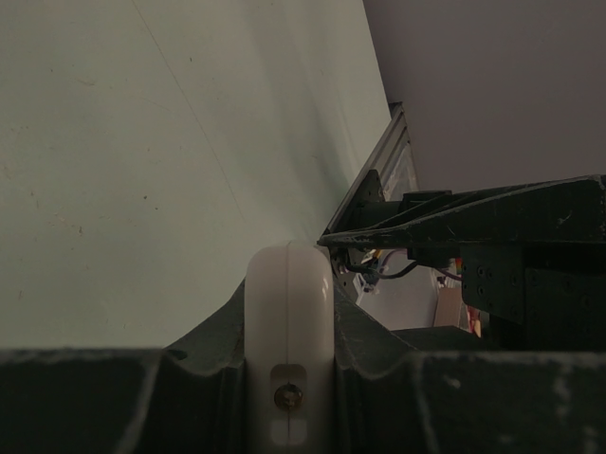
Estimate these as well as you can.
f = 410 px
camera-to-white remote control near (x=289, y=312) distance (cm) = 7.6
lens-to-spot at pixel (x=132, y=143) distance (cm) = 25.9
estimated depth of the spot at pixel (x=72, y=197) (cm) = 22.4
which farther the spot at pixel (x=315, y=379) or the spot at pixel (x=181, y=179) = spot at pixel (x=181, y=179)
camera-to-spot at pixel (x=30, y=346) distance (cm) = 20.2
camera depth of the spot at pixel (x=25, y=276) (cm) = 20.2
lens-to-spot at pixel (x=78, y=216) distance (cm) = 22.7
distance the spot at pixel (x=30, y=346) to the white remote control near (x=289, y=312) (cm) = 18.9
